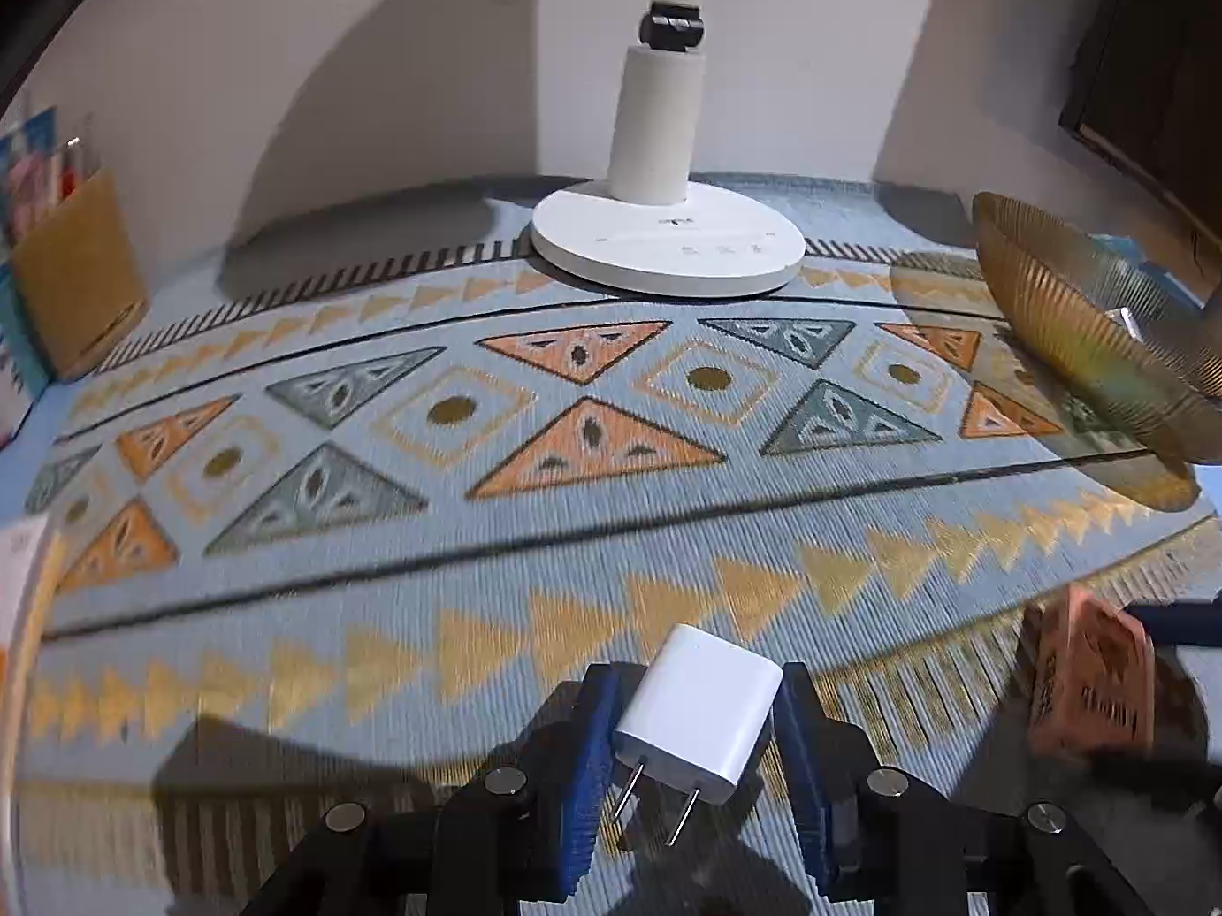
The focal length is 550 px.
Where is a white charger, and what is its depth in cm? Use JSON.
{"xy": [691, 724], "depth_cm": 9.9}
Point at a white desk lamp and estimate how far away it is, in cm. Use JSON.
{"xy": [642, 230], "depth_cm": 25.1}
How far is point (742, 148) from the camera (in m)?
0.326
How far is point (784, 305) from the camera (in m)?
0.254
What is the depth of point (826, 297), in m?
0.269
